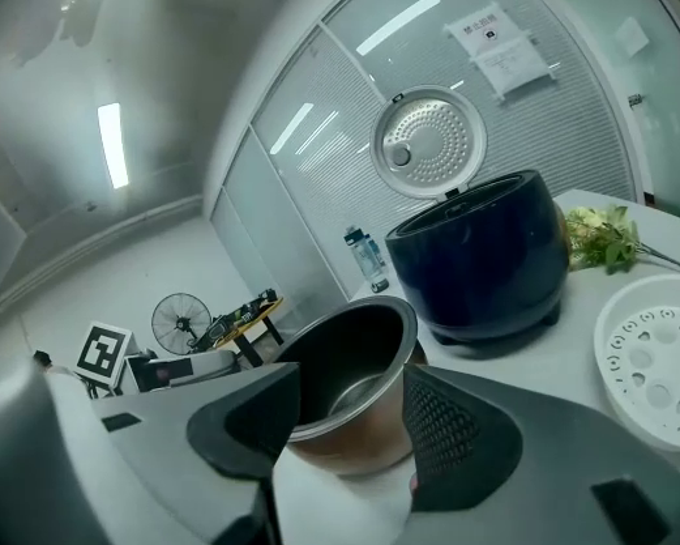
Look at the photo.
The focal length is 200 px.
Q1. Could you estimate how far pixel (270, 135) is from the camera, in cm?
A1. 147.8 centimetres.

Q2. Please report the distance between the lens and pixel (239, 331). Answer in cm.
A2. 153.8 centimetres.

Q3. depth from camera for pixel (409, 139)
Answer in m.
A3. 0.397 metres.

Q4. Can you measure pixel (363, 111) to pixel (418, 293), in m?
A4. 1.233 metres.

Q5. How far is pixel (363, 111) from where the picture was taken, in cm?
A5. 99.2 centimetres.

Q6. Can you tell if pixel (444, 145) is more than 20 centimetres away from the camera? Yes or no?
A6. Yes.

